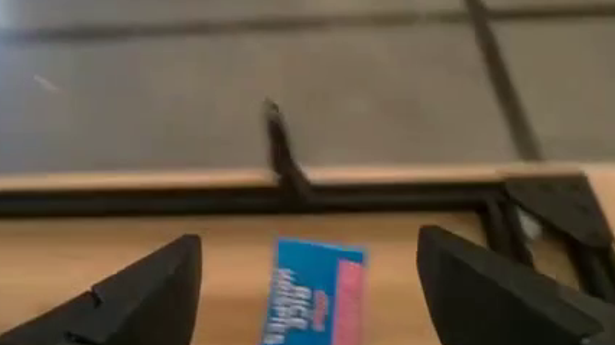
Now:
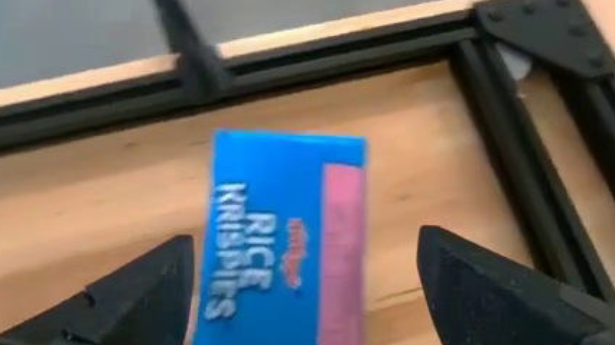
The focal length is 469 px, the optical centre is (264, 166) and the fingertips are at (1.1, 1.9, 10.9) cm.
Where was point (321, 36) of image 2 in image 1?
[385, 180]
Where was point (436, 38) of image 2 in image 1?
[469, 196]
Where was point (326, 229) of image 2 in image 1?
[338, 299]
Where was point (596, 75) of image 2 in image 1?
[596, 246]
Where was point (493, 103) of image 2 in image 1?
[505, 251]
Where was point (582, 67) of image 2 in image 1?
[583, 236]
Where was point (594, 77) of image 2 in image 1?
[593, 246]
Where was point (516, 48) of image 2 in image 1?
[531, 213]
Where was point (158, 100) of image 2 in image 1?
[256, 202]
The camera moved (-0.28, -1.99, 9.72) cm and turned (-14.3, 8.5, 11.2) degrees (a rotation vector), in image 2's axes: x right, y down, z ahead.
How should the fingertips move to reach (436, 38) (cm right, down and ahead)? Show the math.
In image 1: (469, 196)
Lens distortion: small
Corrected for the turn = (469, 196) rotated by (14.3, -8.5, -11.2) degrees = (385, 47)
Shift in x = 385 - 436 = -51 px
Pixels from centre = 385 - 264 = 121 px
Depth = (focal length * move right - pixels from centre * move ahead) / shift = (469 * (-0.28) - 121 * 9.72) / (-51) = (-131.32 - 1176.12) / (-51) = -1307.44 / (-51) = 25.6 cm
Right of the camera = (x - centre x) * depth / focal length = (436 - 264) * 25.6 / 469 = 9.4 cm
Down from the camera = (y - centre y) * depth / focal length = (38 - 166) * 25.6 / 469 = -7.0 cm
From the fingertips = (right, down, depth) - fingertips = (9.4, -7.0, 25.6) - (1.1, 1.9, 10.9) = (8.3, -8.9, 14.7) cm
Between the fingers? no
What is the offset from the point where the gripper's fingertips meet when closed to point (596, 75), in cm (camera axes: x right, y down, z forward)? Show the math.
In image 1: (596, 246)
Lens distortion: small
Corrected for the turn = (596, 246) rotated by (14.3, -8.5, -11.2) degrees = (500, 73)
Shift in x = 500 - 596 = -96 px
Pixels from centre = 500 - 264 = 236 px
Depth = (focal length * move right - pixels from centre * move ahead) / shift = (469 * (-0.28) - 236 * 9.72) / (-96) = (-131.32 - 2293.92) / (-96) = -2425.24 / (-96) = 25.3 cm
Right of the camera ≈ 18.1 cm
Down from the camera ≈ -4.9 cm
From the fingertips = (right, down, depth) - fingertips = (18.1, -4.9, 25.3) - (1.1, 1.9, 10.9) = (17.0, -6.8, 14.4) cm
Between the fingers? no
